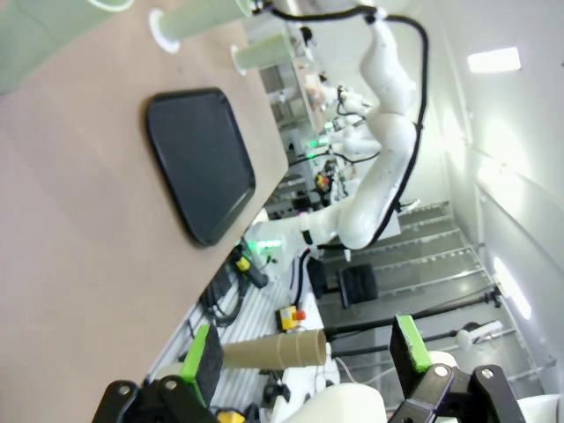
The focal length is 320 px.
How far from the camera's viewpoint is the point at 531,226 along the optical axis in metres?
2.712

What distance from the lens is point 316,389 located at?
45.11 inches

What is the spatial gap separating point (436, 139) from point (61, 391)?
5.588 m

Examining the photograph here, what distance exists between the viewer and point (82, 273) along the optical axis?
282mm

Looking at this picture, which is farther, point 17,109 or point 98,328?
point 98,328

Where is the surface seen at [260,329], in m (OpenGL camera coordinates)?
(-0.067, -0.354, -0.966)

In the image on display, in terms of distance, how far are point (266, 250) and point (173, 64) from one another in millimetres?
671

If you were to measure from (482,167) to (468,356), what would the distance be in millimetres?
2426

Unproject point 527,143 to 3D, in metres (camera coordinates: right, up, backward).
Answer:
(2.514, 0.750, -2.539)

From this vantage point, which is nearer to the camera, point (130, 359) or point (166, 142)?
point (130, 359)

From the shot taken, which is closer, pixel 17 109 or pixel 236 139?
pixel 17 109

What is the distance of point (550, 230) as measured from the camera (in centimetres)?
237.0

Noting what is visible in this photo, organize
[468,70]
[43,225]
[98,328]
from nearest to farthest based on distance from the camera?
[43,225]
[98,328]
[468,70]

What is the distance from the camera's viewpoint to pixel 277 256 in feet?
3.478

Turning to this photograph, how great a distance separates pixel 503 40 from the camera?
235.3 centimetres

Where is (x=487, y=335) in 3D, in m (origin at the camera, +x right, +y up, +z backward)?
(0.913, -0.526, -1.148)

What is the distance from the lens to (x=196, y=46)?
63.3 cm

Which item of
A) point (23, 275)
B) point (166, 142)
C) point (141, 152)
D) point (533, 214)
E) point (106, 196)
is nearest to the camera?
point (23, 275)

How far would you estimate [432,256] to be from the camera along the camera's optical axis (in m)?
4.289

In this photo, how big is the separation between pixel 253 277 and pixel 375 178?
45.7cm

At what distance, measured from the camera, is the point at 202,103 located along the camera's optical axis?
607mm

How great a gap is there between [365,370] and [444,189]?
3.525 m

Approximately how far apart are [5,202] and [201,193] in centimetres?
35.5
